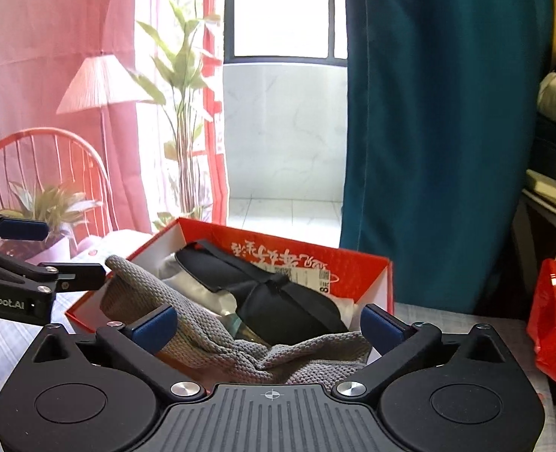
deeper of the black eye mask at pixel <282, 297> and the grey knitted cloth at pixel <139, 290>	The black eye mask.
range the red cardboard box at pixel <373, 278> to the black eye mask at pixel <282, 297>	12 cm.
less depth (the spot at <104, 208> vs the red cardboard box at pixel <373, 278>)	The red cardboard box at pixel <373, 278>.
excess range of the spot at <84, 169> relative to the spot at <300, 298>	20 cm.
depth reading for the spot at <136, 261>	32 cm.
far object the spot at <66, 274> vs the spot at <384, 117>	The spot at <384, 117>.
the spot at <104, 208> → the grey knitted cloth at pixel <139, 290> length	47 cm.
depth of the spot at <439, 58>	27 cm.
